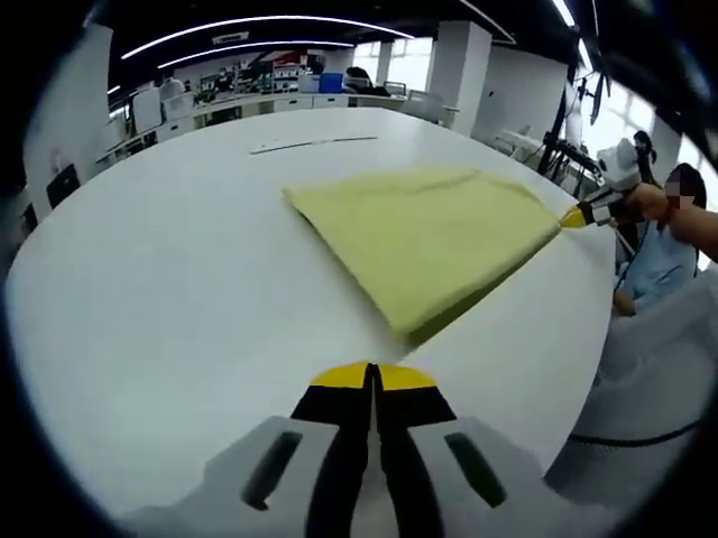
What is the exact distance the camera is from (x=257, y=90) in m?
4.024

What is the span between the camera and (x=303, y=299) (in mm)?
159

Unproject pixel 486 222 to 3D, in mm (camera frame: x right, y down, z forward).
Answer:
(144, -50, 265)

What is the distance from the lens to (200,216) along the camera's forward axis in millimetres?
219

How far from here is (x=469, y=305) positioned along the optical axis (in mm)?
169

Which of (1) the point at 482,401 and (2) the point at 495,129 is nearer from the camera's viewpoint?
(1) the point at 482,401

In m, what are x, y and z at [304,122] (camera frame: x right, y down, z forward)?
(-0.199, -0.428, 0.612)

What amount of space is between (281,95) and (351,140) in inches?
91.64

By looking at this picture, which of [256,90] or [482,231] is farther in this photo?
[256,90]

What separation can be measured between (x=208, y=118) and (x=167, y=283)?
16.405 ft

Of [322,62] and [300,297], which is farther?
[322,62]

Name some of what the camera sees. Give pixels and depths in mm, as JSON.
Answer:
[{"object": "white table", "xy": [169, 291], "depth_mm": 142}, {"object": "yellow cloth", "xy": [432, 240], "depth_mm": 224}]

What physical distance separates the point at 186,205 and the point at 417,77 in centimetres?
609.0

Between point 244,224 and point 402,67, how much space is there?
656.0 cm

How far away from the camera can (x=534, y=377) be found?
0.124 meters

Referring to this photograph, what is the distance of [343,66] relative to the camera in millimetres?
5001

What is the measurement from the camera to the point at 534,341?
147 millimetres

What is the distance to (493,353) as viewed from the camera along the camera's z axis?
0.139 metres
